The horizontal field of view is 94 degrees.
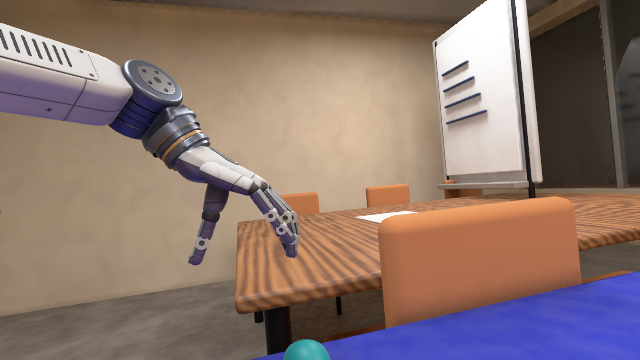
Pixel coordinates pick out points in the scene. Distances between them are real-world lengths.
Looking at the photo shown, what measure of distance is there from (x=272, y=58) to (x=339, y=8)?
3.317ft

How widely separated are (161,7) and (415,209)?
3343mm

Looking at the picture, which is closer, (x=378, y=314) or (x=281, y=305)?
(x=281, y=305)

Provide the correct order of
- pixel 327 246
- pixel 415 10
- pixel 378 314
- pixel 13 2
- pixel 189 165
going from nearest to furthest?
pixel 189 165, pixel 327 246, pixel 378 314, pixel 13 2, pixel 415 10

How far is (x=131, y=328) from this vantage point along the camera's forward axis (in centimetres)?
228.7

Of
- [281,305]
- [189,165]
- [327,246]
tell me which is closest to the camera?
[189,165]

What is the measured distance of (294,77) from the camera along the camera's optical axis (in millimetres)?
3594

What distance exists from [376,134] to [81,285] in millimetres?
3586

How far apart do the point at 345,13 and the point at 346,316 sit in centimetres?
341.5

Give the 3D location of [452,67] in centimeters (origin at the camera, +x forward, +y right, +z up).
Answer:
(286.9, 126.4, 107.3)

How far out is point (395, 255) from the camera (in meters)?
0.507

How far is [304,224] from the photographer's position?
181.9 cm

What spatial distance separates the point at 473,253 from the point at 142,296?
133.00 inches

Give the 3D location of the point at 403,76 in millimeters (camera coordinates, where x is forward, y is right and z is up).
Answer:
(3981, 1105, 1370)

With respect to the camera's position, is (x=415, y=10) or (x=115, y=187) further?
(x=415, y=10)

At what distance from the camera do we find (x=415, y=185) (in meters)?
3.971

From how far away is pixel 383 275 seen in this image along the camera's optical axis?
526mm

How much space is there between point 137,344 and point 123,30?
300.2 centimetres

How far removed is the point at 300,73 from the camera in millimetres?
3615

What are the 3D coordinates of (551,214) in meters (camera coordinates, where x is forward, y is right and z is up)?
(0.593, 0.456, -0.068)

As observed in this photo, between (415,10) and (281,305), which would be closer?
(281,305)

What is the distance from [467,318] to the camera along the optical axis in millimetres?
487

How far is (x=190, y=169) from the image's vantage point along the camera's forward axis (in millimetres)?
338
